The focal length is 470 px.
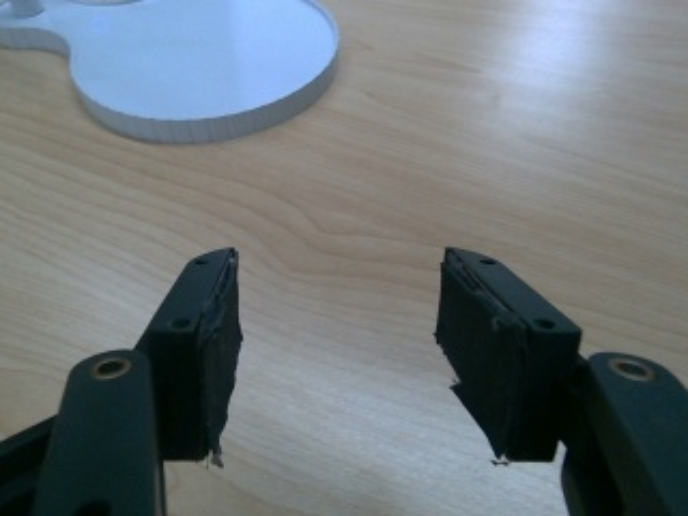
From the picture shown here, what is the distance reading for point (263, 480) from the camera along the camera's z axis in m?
0.151

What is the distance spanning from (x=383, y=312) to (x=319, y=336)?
28 mm

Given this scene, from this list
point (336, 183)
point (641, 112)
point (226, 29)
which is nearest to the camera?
point (336, 183)

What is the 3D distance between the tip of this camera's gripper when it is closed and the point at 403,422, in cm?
7.7

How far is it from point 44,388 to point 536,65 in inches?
12.68

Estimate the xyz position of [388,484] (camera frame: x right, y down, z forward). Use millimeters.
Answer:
(14, 74, 153)

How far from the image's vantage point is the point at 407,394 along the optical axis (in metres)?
0.172

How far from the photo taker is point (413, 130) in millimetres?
263

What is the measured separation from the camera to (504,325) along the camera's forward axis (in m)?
0.078

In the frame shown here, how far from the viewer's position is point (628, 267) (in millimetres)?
213

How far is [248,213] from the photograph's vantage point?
22.1cm

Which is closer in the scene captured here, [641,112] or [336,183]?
[336,183]

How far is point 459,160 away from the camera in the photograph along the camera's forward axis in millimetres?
250

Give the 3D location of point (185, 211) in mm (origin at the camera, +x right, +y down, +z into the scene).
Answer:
(-77, -22, 220)

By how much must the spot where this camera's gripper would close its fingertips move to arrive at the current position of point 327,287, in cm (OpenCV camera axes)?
(-0.5, 0.6, 8.5)

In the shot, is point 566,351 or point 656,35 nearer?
point 566,351

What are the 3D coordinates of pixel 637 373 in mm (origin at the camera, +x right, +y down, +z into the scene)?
(42, 16, 71)

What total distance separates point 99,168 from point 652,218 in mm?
274

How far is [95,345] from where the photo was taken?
0.177m

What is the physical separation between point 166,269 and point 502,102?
212mm

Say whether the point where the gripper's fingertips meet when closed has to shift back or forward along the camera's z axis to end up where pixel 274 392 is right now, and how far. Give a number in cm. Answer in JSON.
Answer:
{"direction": "forward", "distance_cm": 5.7}

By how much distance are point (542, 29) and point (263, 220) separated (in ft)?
0.824

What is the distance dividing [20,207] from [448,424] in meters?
0.220

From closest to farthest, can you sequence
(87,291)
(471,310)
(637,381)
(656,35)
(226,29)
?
1. (637,381)
2. (471,310)
3. (87,291)
4. (226,29)
5. (656,35)

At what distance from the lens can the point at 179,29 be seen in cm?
30.2

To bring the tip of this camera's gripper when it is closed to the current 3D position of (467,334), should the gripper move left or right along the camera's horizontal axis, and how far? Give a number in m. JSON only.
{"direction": "right", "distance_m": 0.025}

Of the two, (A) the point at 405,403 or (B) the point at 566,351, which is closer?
(B) the point at 566,351
